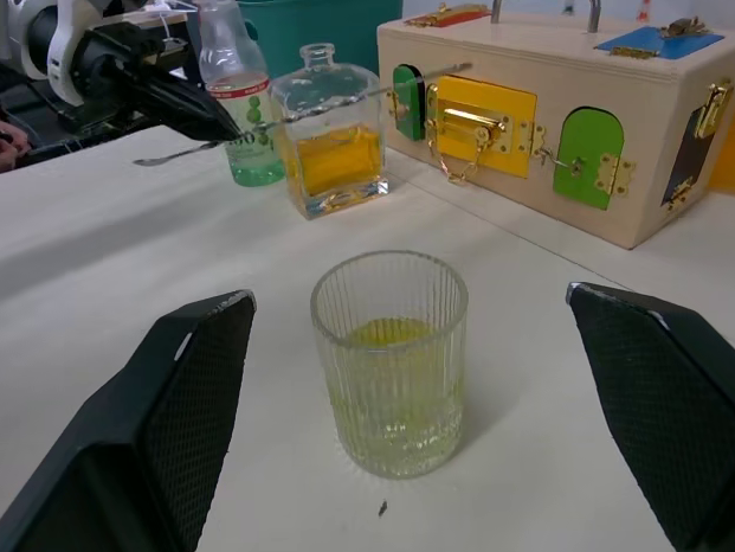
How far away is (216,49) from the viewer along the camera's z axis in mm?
443

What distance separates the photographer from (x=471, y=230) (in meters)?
0.41

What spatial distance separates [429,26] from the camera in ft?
1.50

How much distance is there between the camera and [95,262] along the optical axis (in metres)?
0.42

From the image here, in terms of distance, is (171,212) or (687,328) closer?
(687,328)

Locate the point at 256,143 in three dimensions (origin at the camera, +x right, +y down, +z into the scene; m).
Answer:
(-0.118, -0.140, 0.489)

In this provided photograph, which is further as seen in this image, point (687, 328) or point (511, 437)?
point (511, 437)

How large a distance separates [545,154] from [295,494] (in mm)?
310

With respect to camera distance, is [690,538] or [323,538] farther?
[323,538]

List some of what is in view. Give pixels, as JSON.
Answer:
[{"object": "juice bottle", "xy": [240, 113]}]

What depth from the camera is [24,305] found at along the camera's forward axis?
1.230 feet

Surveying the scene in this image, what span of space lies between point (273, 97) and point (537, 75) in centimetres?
22.1

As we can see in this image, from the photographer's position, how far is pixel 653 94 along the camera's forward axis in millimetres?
295

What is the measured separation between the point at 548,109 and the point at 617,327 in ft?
1.07

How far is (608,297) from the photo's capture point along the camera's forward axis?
3.44 inches

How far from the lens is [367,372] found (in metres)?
0.19

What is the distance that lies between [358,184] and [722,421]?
0.41m

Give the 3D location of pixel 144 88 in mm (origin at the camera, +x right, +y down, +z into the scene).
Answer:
(-148, -125, 304)
